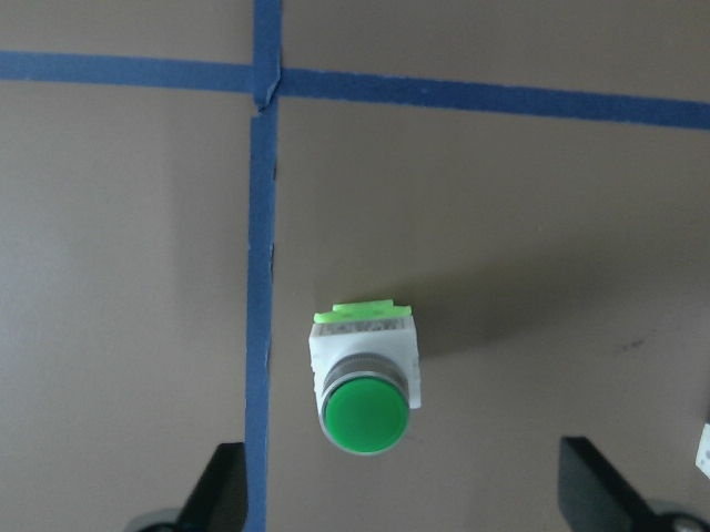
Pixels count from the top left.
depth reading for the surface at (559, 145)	0.19 m
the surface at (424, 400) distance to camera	0.22 m
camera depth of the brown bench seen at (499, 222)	0.20 m
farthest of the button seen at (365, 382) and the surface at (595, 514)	the button seen at (365, 382)
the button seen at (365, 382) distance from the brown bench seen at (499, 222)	0.09 m
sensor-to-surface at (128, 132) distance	0.19 m
